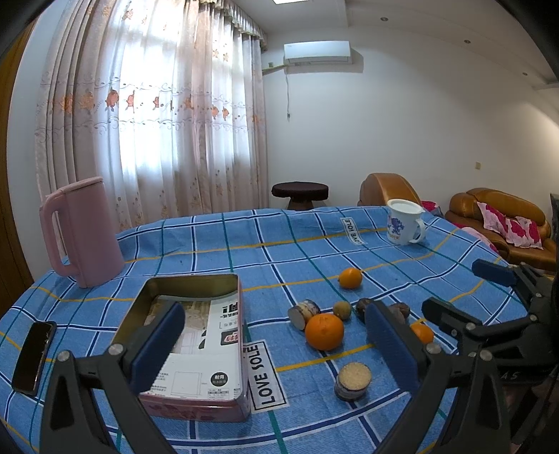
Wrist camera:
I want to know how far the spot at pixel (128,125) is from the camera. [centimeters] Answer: 88.6 centimeters, roughly.
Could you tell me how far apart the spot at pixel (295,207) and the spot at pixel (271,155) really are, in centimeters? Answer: roughly 85.0 centimeters
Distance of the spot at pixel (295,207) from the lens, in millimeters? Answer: I'd say 2283 millimeters.
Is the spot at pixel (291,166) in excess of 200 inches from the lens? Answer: No
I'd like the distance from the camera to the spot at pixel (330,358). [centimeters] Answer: Roughly 21.0 centimeters.
